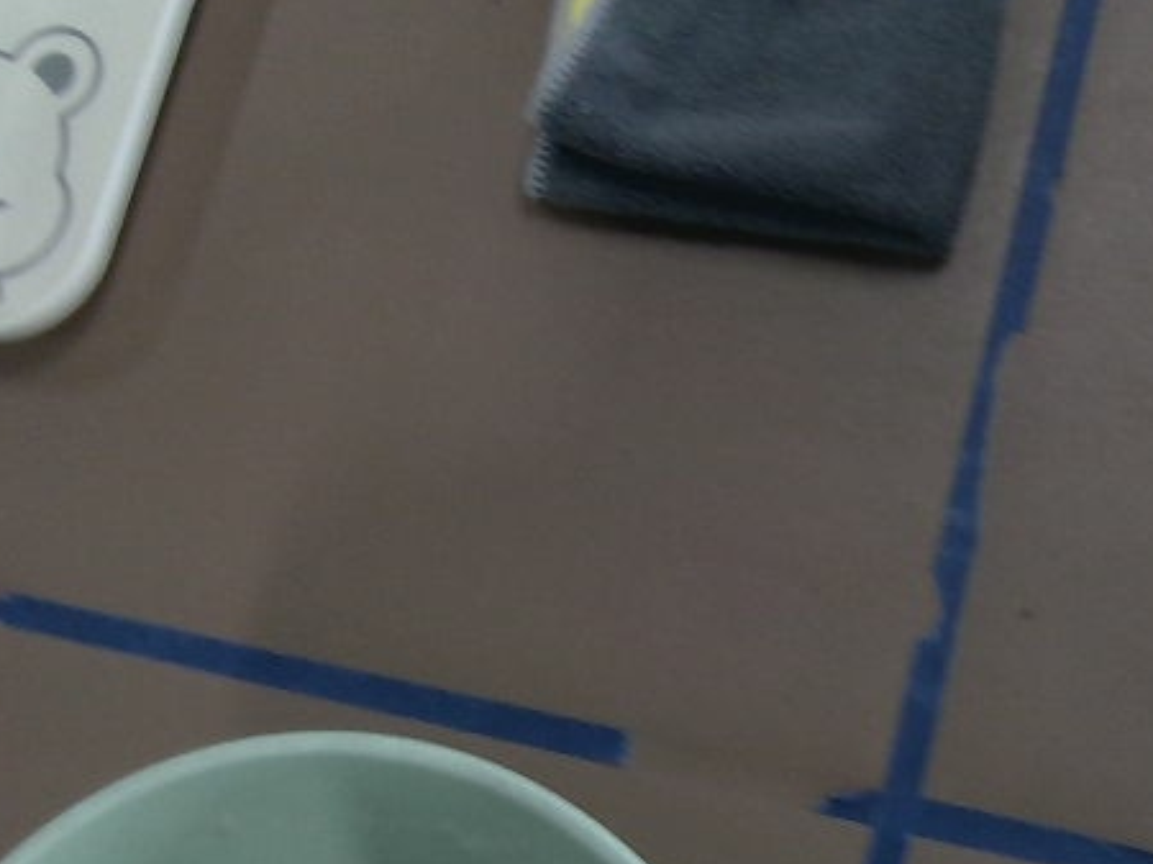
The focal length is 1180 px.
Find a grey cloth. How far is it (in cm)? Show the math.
Pixel: (818, 119)
Opposite edges: (549, 69), (983, 128)
Span in pixels = sqrt((983 - 549)^2 + (128 - 69)^2) = 438 px
True span ≈ 11.7 cm
Depth = focal length * true span / span in pixels = 1180 * 11.7 / 438 = 31.5 cm
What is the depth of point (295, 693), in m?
0.314
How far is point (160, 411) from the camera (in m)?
0.330
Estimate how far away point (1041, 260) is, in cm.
31.0
